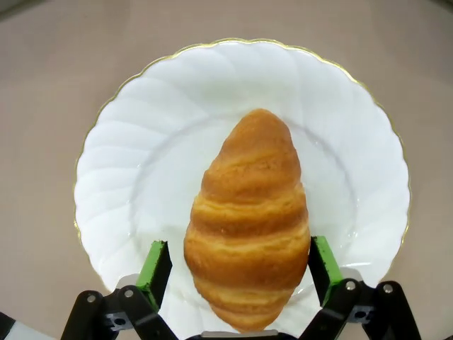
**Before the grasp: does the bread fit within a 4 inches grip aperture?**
yep

